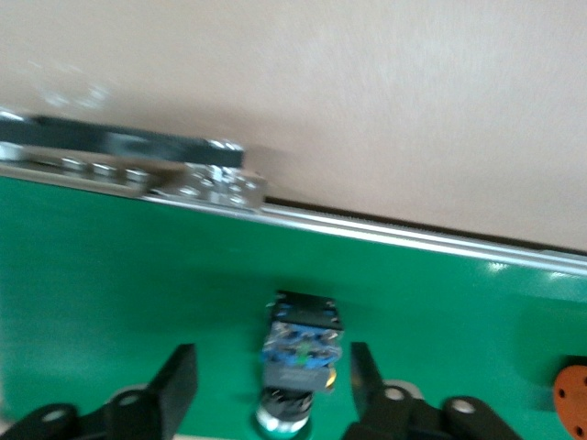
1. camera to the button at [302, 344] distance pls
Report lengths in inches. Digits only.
6.7
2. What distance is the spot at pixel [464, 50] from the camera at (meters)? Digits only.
0.218
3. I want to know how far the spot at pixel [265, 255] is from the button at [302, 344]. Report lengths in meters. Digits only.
0.047
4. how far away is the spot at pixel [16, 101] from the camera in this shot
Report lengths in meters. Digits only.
0.213
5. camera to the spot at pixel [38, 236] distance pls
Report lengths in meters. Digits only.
0.173
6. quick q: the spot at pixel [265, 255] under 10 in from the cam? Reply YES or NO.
YES
